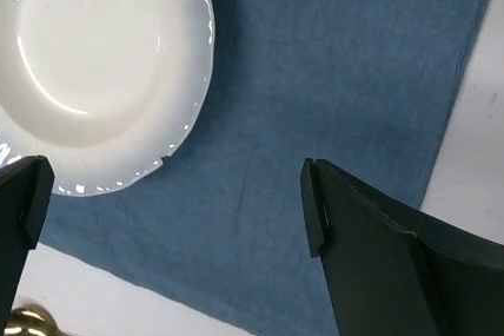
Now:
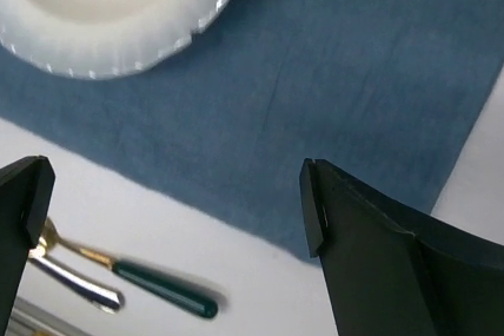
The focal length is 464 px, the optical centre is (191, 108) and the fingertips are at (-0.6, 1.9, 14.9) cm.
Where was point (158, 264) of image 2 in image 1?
out of view
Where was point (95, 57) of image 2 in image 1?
[82, 175]
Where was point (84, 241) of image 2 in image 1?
[83, 334]
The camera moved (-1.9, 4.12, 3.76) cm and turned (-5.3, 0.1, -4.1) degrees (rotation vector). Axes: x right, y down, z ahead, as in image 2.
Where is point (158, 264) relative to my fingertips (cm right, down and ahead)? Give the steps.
In image 1: out of view, so can't triangulate
Depth by eye ≈ 33.2 cm
Right of the camera = (x − centre x) × depth ÷ focal length = (158 − 191) × 33.2 ÷ 464 = -2.4 cm
Down from the camera = (y − centre y) × depth ÷ focal length = (264 − 108) × 33.2 ÷ 464 = 11.2 cm
Offset = (right, down, depth) − fingertips = (-2.4, 11.2, 33.2) − (-0.6, 1.9, 14.9) = (-1.8, 9.3, 18.3) cm
If I closed now, would that point be between the fingertips? no
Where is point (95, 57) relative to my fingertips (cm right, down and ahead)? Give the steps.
In image 1: (82, 175)
Lens distortion: small
Without the rotation = (82, 175) rotated by (5.3, -0.1, 4.1) degrees = (79, 124)
Shift in y = 124 − 57 = 67 px
Pixels from centre = 124 − 108 = 16 px
Depth = (focal length × move down − pixels from centre × move ahead) ÷ shift = (464 × 4.12 − 16 × 3.76) ÷ 67 = (1911.68 − 60.16) ÷ 67 = 1851.52 ÷ 67 = 27.6 cm
Right of the camera = (x − centre x) × depth ÷ focal length = (95 − 191) × 27.6 ÷ 464 = -5.7 cm
Down from the camera = (y − centre y) × depth ÷ focal length = (57 − 108) × 27.6 ÷ 464 = -3.0 cm
Offset = (right, down, depth) − fingertips = (-5.7, -3.0, 27.6) − (-0.6, 1.9, 14.9) = (-5.1, -4.9, 12.7) cm
If I closed now, would that point be between the fingertips? no
